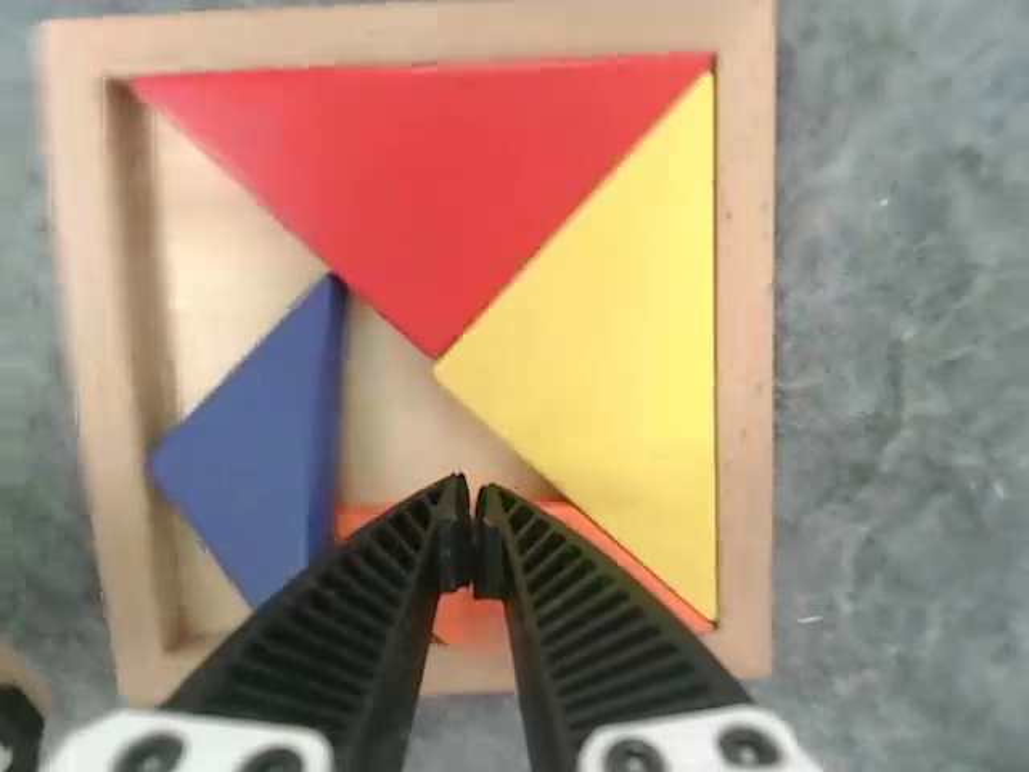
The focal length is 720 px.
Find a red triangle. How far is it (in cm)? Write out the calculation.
Position in the image: (436, 179)
Edges: (422, 67), (434, 356)
Size in the image = √((434 − 422)² + (356 − 67)²) = 289 px
Real size ≈ 4.8 cm
Depth = focal length × real size ÷ size in the image = 720 × 4.8 ÷ 289 = 12.0 cm
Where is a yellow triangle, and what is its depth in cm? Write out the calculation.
Position in the image: (619, 388)
Edges: (450, 349), (714, 347)
Size in the image = √((714 − 450)² + (349 − 347)²) = 264 px
Real size ≈ 4.6 cm
Depth = focal length × real size ÷ size in the image = 720 × 4.6 ÷ 264 = 12.5 cm
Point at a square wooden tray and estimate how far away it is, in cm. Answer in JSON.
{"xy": [743, 322], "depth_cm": 12.6}
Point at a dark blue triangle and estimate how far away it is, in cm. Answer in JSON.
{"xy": [259, 459], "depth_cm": 12.8}
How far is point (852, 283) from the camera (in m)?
0.133
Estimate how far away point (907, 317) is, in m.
0.134
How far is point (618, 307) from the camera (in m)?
0.127
